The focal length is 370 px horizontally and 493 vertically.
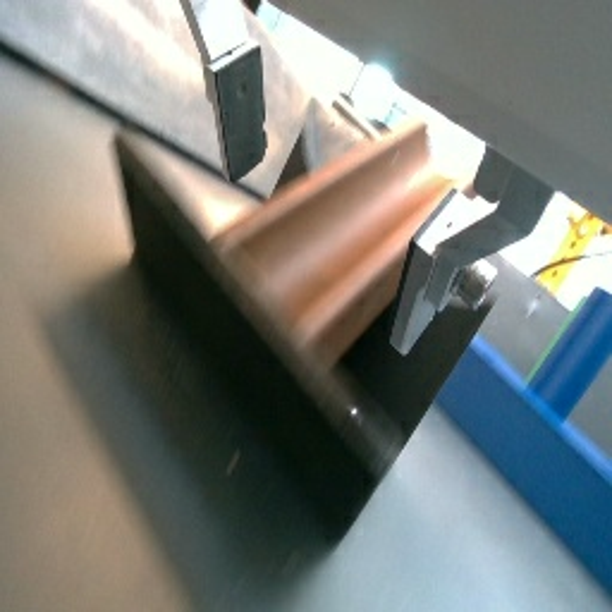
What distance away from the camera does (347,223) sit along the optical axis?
0.165 m

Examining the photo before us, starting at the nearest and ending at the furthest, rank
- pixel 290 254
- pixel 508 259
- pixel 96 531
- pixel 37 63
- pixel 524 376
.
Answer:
1. pixel 96 531
2. pixel 290 254
3. pixel 37 63
4. pixel 524 376
5. pixel 508 259

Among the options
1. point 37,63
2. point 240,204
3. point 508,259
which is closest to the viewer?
point 37,63

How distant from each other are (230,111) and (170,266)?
0.053 meters

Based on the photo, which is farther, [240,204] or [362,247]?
[240,204]

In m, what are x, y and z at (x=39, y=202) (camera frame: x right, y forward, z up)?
(-0.100, 0.143, 0.030)

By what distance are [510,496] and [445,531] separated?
138mm

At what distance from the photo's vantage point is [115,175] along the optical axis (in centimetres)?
21.3

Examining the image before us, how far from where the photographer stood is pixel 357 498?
0.348 feet

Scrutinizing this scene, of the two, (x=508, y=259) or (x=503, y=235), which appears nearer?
(x=503, y=235)

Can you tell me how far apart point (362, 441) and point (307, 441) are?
0.027 meters

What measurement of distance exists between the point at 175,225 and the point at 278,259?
0.039m

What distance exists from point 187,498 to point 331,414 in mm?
39

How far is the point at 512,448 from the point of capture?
0.941 ft

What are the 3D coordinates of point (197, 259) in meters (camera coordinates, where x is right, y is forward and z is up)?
(-0.032, 0.115, 0.011)

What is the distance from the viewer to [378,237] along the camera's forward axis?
0.161 meters

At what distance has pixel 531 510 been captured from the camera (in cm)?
27.9

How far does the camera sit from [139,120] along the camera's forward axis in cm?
31.5

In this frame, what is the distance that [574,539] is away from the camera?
0.861 ft

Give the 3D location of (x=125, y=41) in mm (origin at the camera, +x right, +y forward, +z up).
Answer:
(-146, 311, 167)

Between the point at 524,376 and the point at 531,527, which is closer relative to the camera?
the point at 531,527

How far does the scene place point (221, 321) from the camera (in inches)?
4.74

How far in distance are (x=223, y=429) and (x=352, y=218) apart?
90mm
